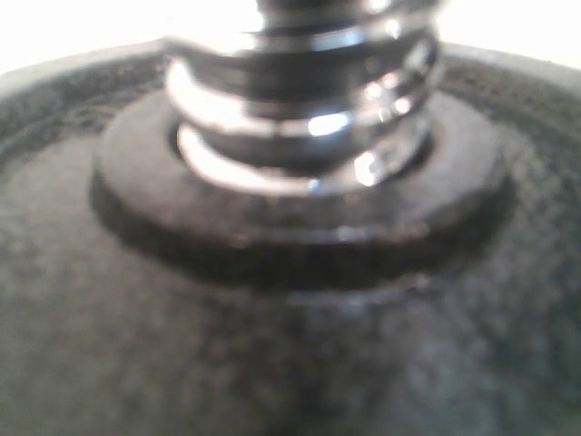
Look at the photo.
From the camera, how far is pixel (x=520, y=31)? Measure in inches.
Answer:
About 8.1 inches.
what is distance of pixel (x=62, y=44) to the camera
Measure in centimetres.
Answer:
Estimated at 23.0 centimetres.
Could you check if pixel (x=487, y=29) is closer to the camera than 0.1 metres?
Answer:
No.
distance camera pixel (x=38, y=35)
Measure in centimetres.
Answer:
It's 23.2 centimetres away.
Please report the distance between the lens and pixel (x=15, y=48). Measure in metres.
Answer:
I'd say 0.234 metres.
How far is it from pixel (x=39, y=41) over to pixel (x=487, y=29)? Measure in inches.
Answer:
Roughly 8.7 inches.
